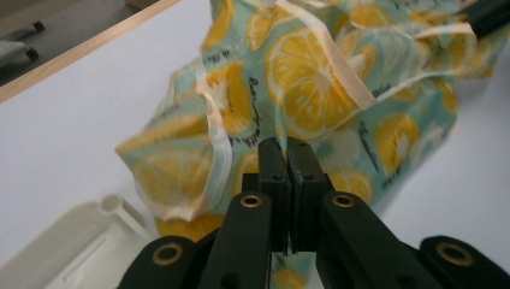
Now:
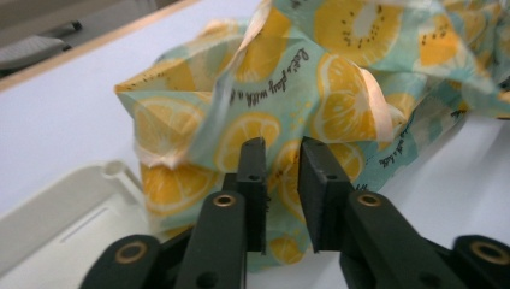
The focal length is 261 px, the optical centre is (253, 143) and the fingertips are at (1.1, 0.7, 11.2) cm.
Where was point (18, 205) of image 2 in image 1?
[15, 251]
